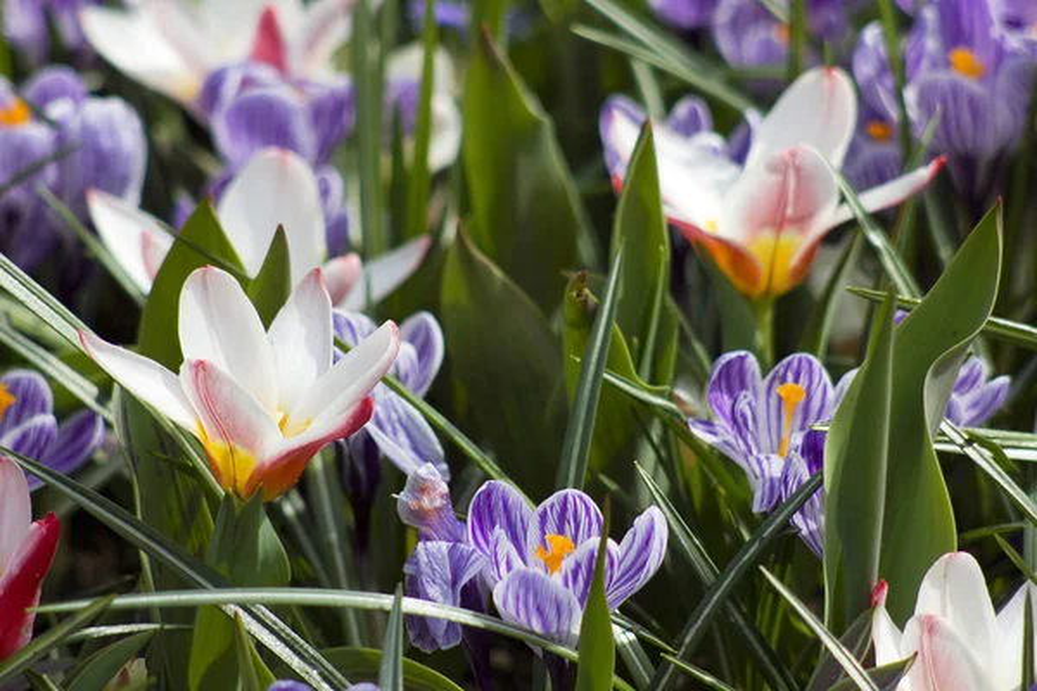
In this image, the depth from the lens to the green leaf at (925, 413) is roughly 50.0 centimetres.
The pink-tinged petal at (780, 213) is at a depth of 60.1 centimetres.
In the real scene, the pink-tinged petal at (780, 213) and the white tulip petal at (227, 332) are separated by 17.5 centimetres, point to point.
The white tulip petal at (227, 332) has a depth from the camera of 51.7 centimetres.
